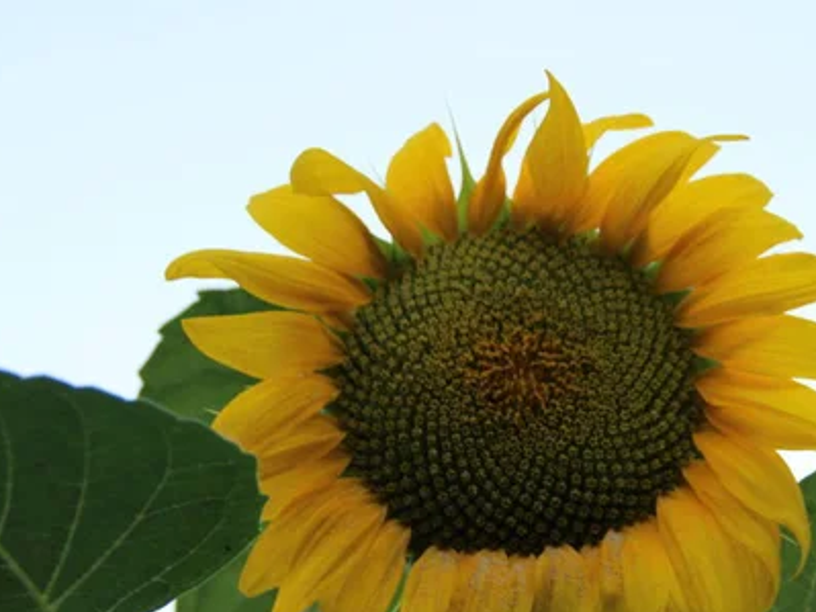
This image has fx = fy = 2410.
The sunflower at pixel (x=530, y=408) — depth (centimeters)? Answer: 88.0 centimeters
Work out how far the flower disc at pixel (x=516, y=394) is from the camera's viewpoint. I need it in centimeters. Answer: 87.8 centimeters
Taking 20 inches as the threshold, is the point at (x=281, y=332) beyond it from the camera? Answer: yes
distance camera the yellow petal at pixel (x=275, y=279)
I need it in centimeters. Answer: 87.2 centimeters
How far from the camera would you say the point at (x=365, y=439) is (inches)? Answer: 35.1 inches
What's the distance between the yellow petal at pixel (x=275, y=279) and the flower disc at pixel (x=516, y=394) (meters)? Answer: 0.097 meters
